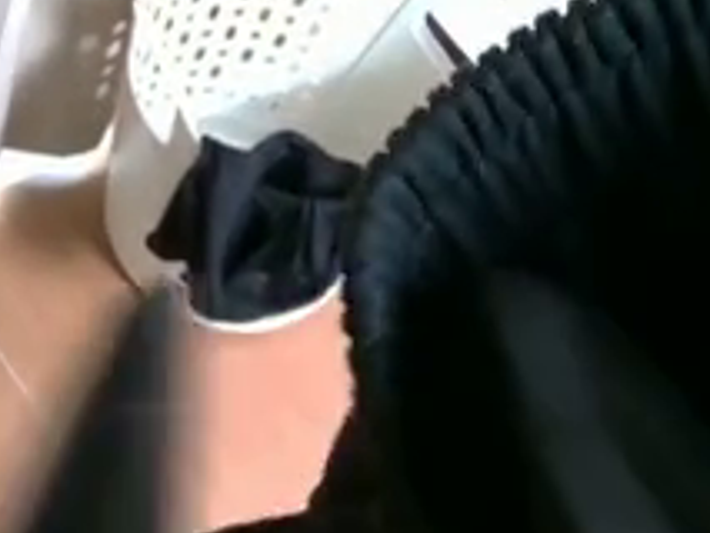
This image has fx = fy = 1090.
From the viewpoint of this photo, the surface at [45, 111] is 1240 mm away.
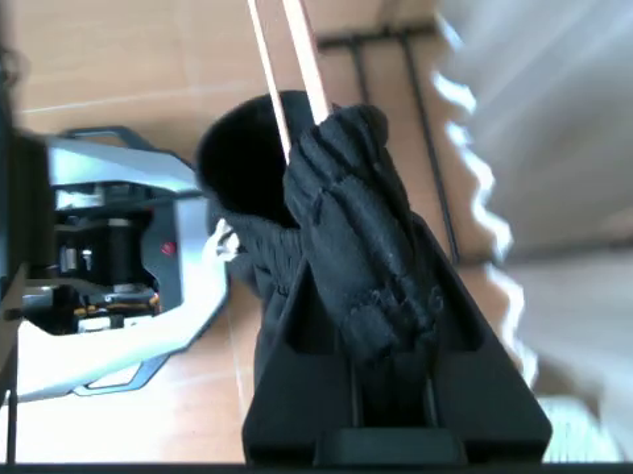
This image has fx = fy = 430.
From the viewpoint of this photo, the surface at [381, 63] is 1329 mm away.
